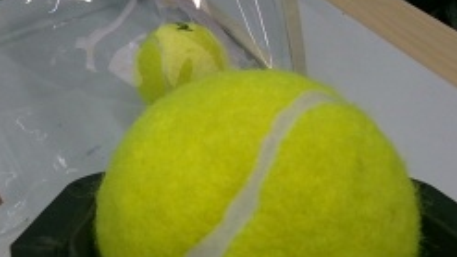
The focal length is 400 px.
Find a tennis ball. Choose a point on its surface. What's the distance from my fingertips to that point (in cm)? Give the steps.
Where the fingertips would meet: pixel (244, 198), depth ≈ 11.2 cm
Tennis ball: pixel (258, 215), depth ≈ 6.0 cm
Forward = object depth - fingertip depth = 6.0 - 11.2 = -5.2 cm
Right of the fingertips ≈ -0.2 cm
Down from the fingertips ≈ -0.1 cm
Straight-line distance = √(forward² + right² + down²) = √((-5.2)² + (-0.2)² + (-0.1)²) = 5.2 cm
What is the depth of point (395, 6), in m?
0.420
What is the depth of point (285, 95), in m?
0.068
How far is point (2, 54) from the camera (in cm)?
34.5
